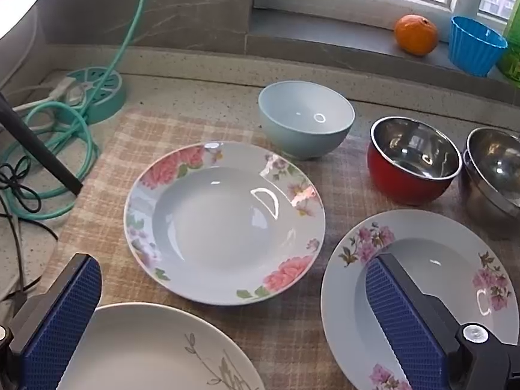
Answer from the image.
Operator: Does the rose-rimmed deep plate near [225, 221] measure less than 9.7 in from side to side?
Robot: yep
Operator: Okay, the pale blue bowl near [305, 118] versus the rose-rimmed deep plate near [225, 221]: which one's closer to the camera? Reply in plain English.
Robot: The nearer to the camera, of the pale blue bowl near [305, 118] and the rose-rimmed deep plate near [225, 221], is the rose-rimmed deep plate.
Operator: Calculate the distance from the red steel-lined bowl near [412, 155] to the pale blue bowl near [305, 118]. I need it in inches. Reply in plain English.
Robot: From the red steel-lined bowl near [412, 155] to the pale blue bowl near [305, 118] it is 5.4 in.
